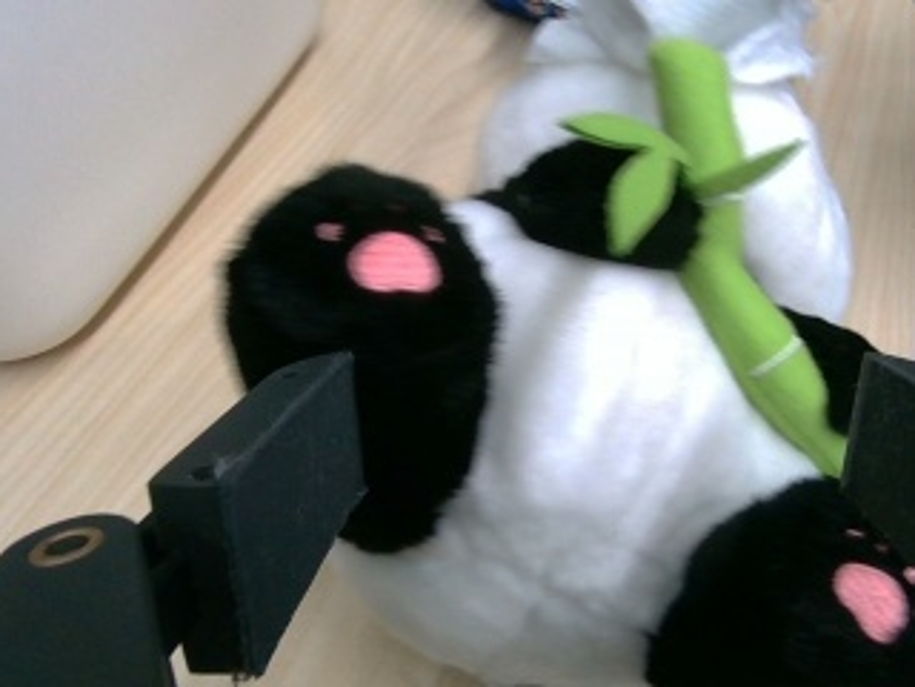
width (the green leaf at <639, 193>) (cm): 1.3
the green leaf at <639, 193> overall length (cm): 2.6
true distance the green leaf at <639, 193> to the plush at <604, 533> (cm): 7.6
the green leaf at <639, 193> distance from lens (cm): 14.2
